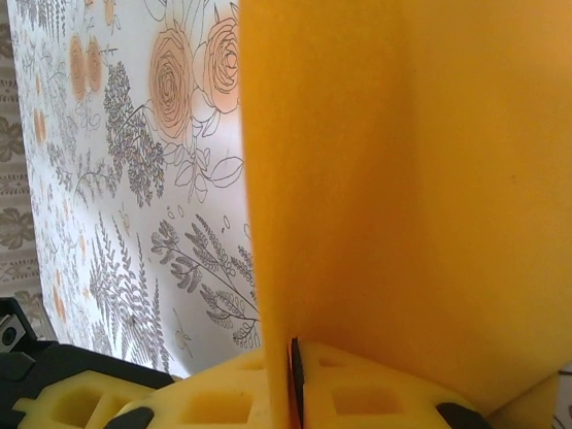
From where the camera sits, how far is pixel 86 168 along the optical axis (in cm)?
27.0

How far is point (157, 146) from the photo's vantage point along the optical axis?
164 mm

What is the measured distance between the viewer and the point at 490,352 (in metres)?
0.065

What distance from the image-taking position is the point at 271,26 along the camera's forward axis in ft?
0.252

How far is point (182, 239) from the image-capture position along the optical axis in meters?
0.155

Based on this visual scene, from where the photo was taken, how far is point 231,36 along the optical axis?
11.0cm

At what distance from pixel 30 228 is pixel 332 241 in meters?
0.710

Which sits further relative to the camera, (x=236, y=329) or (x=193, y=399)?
(x=236, y=329)

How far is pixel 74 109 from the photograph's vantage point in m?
0.276

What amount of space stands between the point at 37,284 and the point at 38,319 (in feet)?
0.217

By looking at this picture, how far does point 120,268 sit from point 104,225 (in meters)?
0.033

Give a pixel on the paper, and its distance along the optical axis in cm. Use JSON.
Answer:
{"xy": [421, 166], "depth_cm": 7.0}

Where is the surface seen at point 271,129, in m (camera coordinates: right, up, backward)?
(-0.003, 0.017, -0.080)

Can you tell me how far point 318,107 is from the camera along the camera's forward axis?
7.9 centimetres

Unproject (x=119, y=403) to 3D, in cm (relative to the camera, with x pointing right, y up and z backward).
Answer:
(-4.6, -5.2, -11.1)

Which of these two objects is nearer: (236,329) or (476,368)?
(476,368)

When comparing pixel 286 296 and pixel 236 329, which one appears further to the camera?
pixel 236 329

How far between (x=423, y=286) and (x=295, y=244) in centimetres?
2.8
